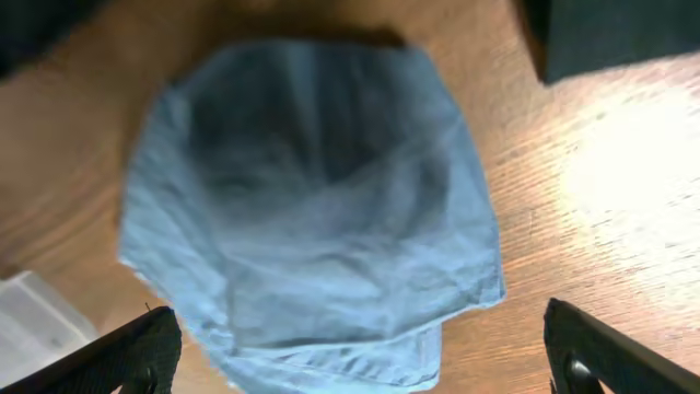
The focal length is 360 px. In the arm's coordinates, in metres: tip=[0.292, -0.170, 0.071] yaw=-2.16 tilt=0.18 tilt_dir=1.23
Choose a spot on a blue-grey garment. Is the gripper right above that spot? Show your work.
Blue-grey garment: at (317, 203)
Spot straight below the gripper: (371, 219)
Gap right in the picture ≈ -0.021 m
Gap up in the picture ≈ 0.006 m
Picture right, in the arm's axes = (cos(yaw), sin(yaw)) = (cos(-2.16), sin(-2.16)) = (-0.556, -0.831)
Picture up, in the arm's axes = (-sin(yaw), cos(yaw)) = (0.831, -0.556)
Move = gap right × picture right + gap up × picture up = -0.021 × (-0.556, -0.831) + 0.006 × (0.831, -0.556) = (0.017, 0.014) m
Target = tip + move = (0.292, -0.170) + (0.017, 0.014) = (0.309, -0.156) m
Distance to move = √(0.017² + 0.014²) = 0.022 m
Lined up (within 0.02 m)? 0.022 ≥ 0.02, so no
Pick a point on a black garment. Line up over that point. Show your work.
Black garment: at (596, 34)
Spot straight below the gripper: (371, 219)
Gap right in the picture ≈ 0.071 m
Gap up in the picture ≈ 0.069 m
Picture right, in the arm's axes = (cos(yaw), sin(yaw)) = (cos(-2.16), sin(-2.16)) = (-0.556, -0.831)
Picture up, in the arm's axes = (-sin(yaw), cos(yaw)) = (0.831, -0.556)
Move = gap right × picture right + gap up × picture up = 0.071 × (-0.556, -0.831) + 0.069 × (0.831, -0.556) = (0.018, -0.097) m
Target = tip + move = (0.292, -0.170) + (0.018, -0.097) = (0.310, -0.267) m
Distance to move = √(0.018² + (-0.097)²) = 0.099 m
Lined up to begin with (within 0.02 m)? 0.099 ≥ 0.02, so no
